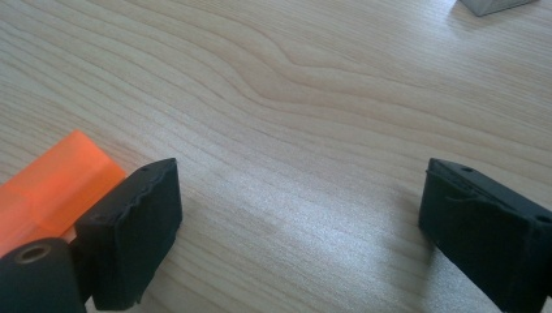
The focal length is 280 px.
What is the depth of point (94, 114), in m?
0.122
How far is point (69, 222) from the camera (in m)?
0.089
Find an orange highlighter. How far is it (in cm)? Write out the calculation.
Location: (55, 187)
Edge pixels: (27, 167), (71, 225)
Size in pixels = √((71 − 27)² + (225 − 167)²) = 73 px
Real size ≈ 2.5 cm
Depth = focal length × real size ÷ size in pixels = 280 × 2.5 ÷ 73 = 9.6 cm
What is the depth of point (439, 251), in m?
0.095
